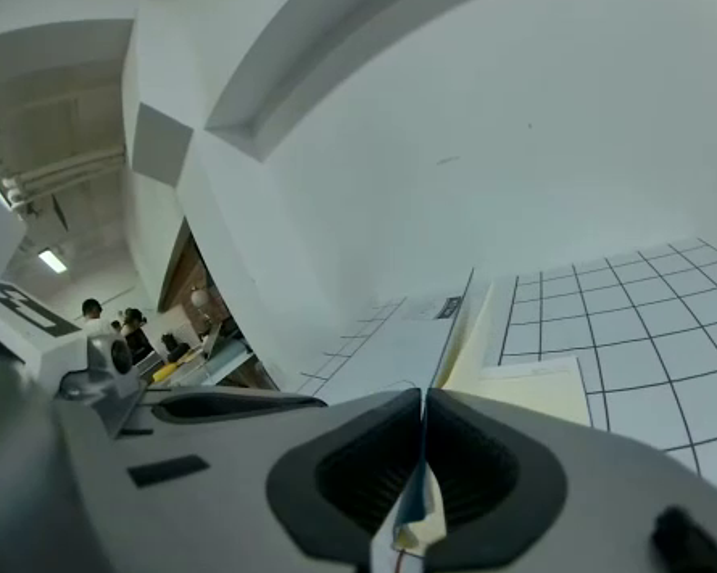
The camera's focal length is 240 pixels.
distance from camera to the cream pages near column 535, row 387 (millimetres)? 198 mm
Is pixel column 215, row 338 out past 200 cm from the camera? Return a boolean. False
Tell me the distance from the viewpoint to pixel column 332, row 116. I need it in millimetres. 547 mm
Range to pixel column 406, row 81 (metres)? 0.402 m
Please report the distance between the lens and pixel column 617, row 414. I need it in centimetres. 12.0 cm
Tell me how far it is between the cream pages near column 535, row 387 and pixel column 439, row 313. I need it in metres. 0.287 m
